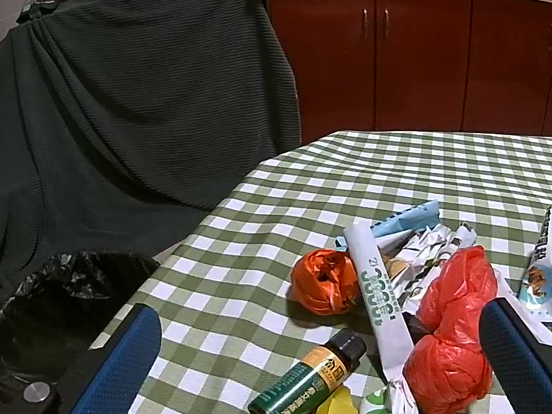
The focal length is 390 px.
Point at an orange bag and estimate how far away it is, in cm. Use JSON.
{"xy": [323, 281], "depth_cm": 23.2}
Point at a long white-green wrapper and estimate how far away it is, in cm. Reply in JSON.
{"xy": [381, 313], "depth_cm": 21.0}
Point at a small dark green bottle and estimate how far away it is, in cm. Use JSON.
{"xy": [307, 384], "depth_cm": 17.5}
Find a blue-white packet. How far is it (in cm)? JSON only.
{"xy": [545, 274], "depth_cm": 22.1}
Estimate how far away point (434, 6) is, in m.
1.148
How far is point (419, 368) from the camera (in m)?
0.167
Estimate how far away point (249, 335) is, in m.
0.223
